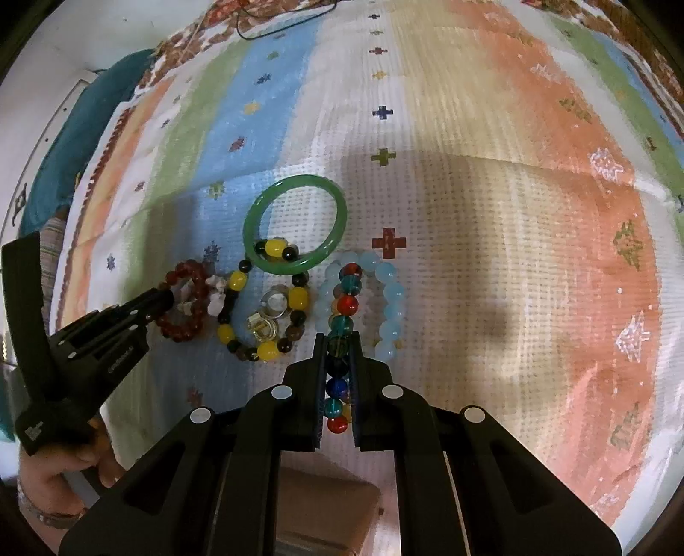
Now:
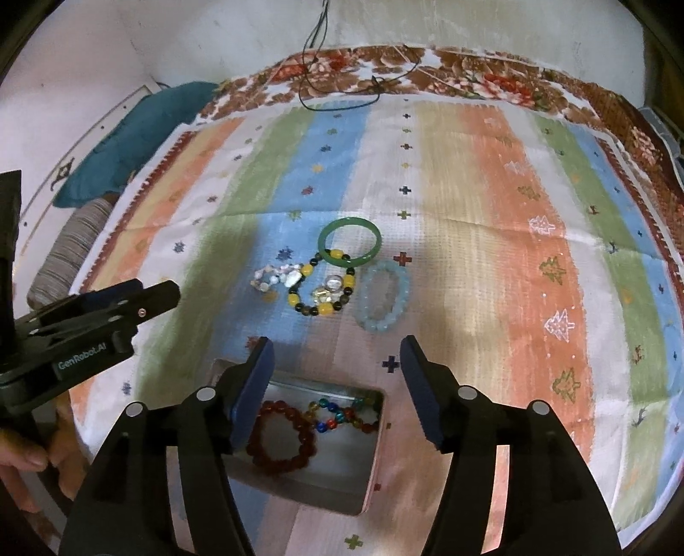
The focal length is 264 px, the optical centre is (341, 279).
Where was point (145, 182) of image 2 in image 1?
[91, 181]
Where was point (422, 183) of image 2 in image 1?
[408, 97]
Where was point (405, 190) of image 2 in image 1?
[383, 113]
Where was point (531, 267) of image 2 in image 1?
[604, 242]
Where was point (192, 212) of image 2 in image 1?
[121, 211]
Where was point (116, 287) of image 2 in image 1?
moved
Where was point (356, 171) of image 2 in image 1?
[303, 97]
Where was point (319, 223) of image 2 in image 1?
[250, 195]
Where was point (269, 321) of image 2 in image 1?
[204, 367]
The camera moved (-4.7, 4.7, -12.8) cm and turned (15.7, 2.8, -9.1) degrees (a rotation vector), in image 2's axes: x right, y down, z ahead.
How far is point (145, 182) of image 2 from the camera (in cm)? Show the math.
Match in image 1: (91, 181)
Lens distortion: too large to triangulate
Depth by eye ≈ 54.4 cm
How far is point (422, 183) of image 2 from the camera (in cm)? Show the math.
Match in image 1: (408, 97)
Lens distortion: too large to triangulate
Depth by eye ≈ 33.4 cm
